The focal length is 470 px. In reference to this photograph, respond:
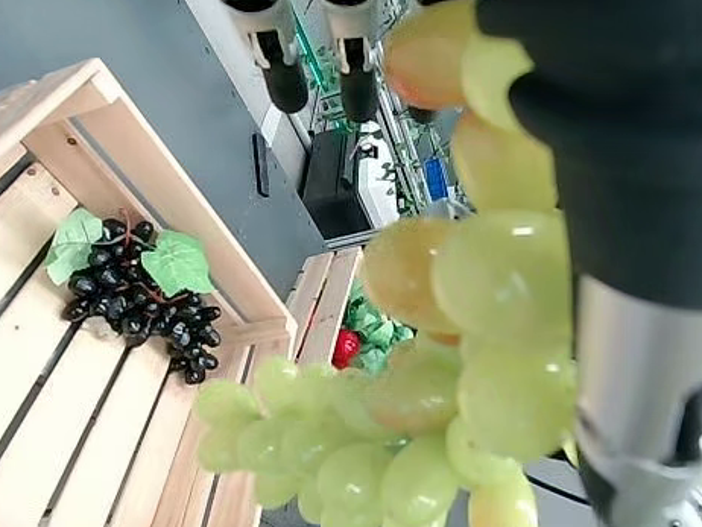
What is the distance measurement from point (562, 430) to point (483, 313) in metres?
0.029

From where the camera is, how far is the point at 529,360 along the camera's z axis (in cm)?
9.0

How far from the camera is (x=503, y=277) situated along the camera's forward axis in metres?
0.084

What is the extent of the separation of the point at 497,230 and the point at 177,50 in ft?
2.239

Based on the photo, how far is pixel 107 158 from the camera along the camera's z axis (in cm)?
38.8

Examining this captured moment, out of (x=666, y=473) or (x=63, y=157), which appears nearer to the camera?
(x=666, y=473)

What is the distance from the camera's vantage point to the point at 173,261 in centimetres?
40.6

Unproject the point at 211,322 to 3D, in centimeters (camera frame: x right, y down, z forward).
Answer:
(-13.4, 5.8, 48.2)

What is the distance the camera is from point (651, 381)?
0.061 m

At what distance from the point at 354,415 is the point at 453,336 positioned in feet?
0.129

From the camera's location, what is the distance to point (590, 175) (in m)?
0.055

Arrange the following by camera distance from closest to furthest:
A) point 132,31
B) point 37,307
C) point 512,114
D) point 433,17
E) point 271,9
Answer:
point 512,114 → point 433,17 → point 271,9 → point 37,307 → point 132,31

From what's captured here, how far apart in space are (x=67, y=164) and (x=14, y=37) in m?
0.133

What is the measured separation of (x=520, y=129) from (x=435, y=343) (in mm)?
66

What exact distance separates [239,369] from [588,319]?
45.5 cm

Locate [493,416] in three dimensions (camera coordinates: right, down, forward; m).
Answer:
(0.028, 0.031, 0.092)

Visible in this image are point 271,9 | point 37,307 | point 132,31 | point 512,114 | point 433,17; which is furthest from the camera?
point 132,31

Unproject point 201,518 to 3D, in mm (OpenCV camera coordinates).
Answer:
(-115, 198, 387)

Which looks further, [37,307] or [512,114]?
[37,307]

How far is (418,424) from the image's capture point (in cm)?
11.6

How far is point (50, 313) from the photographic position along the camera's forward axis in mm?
360

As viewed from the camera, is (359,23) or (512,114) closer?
(512,114)

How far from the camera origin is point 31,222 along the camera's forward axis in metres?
0.363
